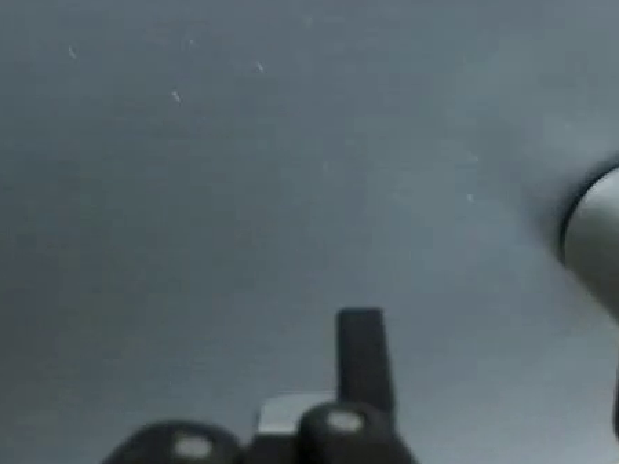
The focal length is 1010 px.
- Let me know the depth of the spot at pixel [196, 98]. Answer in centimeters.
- I'd estimate 52.7 cm.
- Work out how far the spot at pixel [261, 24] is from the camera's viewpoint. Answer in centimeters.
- It's about 51.7 cm away.
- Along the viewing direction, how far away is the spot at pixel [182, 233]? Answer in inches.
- 22.0 in, roughly.
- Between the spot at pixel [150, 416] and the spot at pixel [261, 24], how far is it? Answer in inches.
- Around 9.7 in, point to point.
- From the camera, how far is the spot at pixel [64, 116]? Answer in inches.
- Depth: 20.2 in.
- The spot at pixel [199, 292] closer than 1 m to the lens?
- Yes
